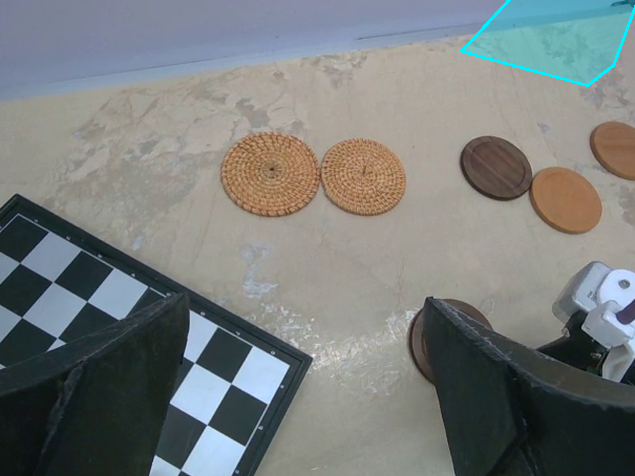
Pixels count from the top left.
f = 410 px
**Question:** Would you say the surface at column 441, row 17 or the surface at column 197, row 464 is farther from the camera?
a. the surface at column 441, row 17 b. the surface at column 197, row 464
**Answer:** a.

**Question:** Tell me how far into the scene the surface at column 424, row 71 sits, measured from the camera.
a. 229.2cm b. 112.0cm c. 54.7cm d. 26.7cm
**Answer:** c.

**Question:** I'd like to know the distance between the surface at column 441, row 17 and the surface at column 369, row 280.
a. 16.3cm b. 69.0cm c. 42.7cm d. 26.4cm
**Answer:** c.

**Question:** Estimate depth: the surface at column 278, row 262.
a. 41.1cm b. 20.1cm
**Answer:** a.

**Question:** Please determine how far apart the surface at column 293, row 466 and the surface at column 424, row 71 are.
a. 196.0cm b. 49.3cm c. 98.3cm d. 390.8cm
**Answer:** b.

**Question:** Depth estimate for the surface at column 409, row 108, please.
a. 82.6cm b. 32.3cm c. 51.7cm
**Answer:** c.

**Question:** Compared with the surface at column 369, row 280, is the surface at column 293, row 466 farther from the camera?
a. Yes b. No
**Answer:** b.

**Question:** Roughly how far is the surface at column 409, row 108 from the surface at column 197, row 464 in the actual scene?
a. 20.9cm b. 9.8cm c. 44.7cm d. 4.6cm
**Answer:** c.

